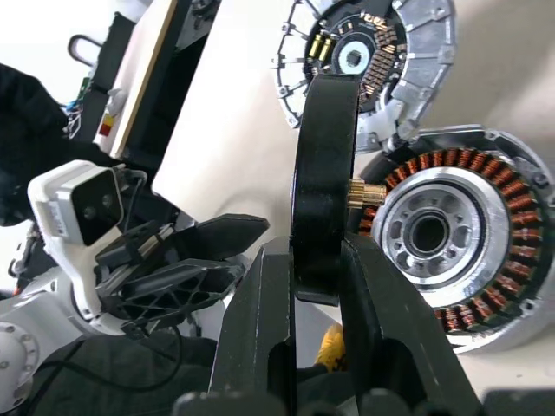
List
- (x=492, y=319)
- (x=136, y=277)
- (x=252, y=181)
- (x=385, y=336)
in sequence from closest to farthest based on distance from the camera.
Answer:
(x=385, y=336)
(x=492, y=319)
(x=136, y=277)
(x=252, y=181)

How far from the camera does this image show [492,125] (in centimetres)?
15.7

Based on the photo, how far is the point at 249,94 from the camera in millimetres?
390

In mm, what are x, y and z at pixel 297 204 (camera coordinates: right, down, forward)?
(6, -3, 89)

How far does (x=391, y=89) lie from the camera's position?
0.16m

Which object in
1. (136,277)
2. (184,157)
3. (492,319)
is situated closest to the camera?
(492,319)

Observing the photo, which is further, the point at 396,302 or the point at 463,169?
the point at 463,169

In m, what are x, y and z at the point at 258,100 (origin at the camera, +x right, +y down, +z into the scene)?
(-0.018, -0.123, 0.366)

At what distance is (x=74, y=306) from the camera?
0.25m

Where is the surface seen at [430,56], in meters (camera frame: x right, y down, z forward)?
(0.066, -0.068, 0.143)

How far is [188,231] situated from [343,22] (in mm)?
164

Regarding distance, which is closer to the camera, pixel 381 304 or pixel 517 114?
pixel 381 304

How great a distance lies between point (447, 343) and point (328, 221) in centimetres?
3.9

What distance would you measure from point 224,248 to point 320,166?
158 millimetres

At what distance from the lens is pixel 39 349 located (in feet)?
0.83

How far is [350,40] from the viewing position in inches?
6.44

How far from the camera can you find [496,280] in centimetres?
12.4

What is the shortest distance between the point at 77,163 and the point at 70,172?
0.02 m

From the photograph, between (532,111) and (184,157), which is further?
(184,157)

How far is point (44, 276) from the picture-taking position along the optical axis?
0.27 meters

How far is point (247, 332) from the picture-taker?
6.2 cm
